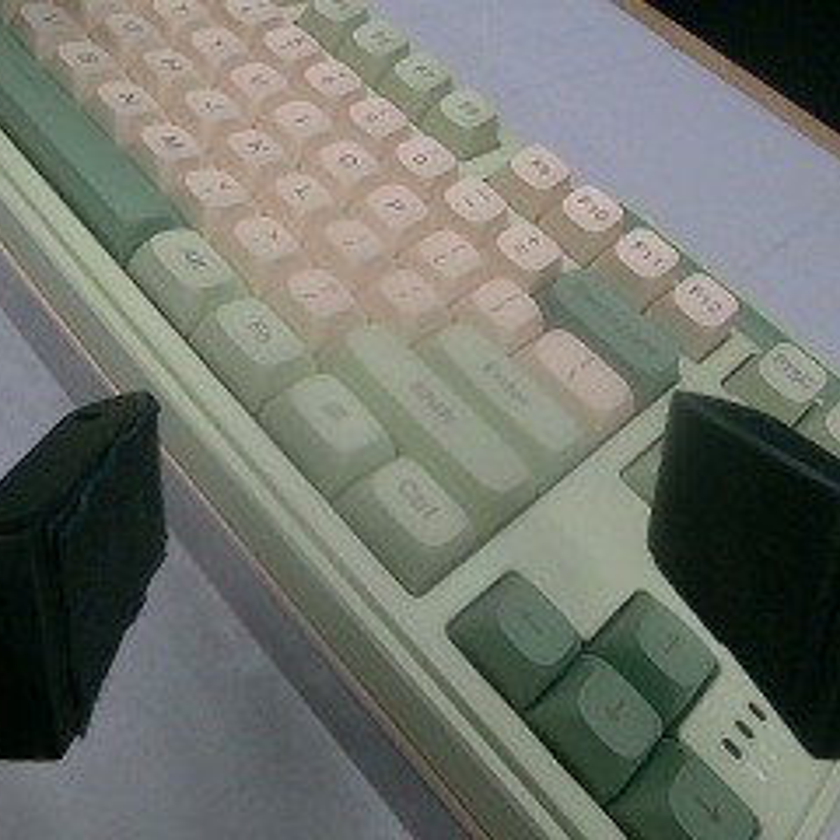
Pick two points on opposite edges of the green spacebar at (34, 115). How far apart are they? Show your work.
Actual size ≈ 1.6 cm
Endpoints: (12, 135), (63, 92)
Size in the image = √((63 − 12)² + (135 − 92)²) = 67 px
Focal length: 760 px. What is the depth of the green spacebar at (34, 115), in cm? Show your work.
Distance from the camera = focal length × actual size ÷ size in the image = 760 × 1.6 ÷ 67 = 18.1 cm
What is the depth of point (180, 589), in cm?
14.7
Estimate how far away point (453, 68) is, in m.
0.318
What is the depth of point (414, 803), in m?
0.135
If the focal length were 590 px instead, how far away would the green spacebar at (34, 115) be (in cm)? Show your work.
Distance from the camera = focal length × actual size ÷ size in the image = 590 × 1.6 ÷ 67 = 14.1 cm
